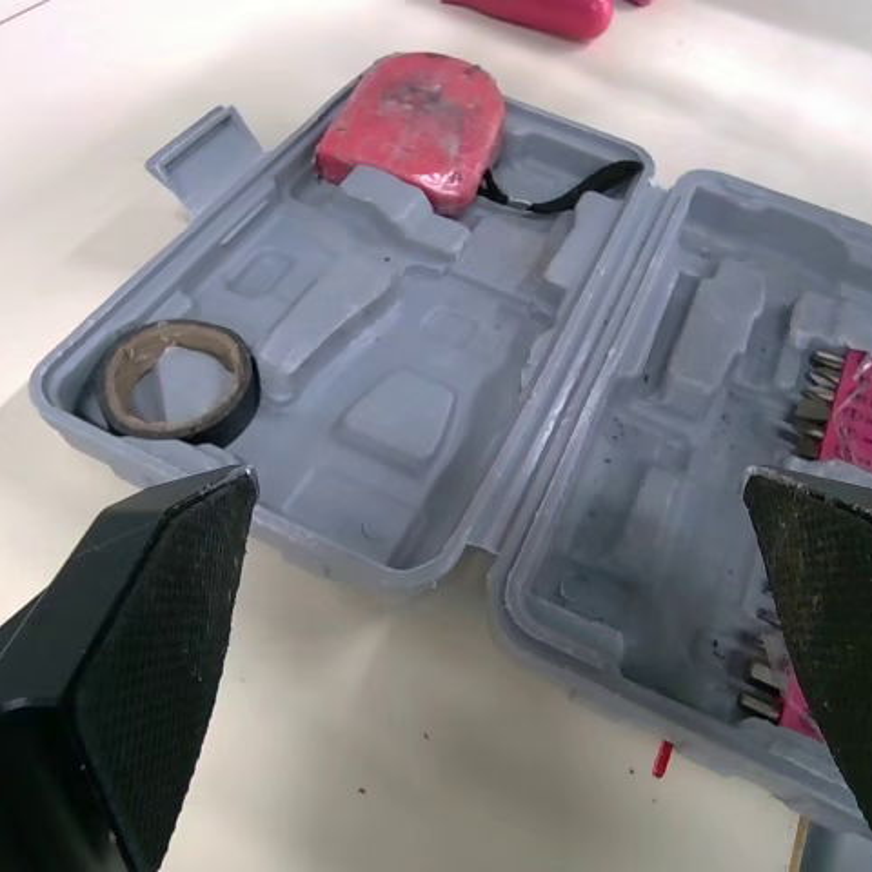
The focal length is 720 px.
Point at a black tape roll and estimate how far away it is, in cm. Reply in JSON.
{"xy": [140, 346], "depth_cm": 20.5}
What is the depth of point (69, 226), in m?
0.244
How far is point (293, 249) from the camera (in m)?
0.242
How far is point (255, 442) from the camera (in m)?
0.197
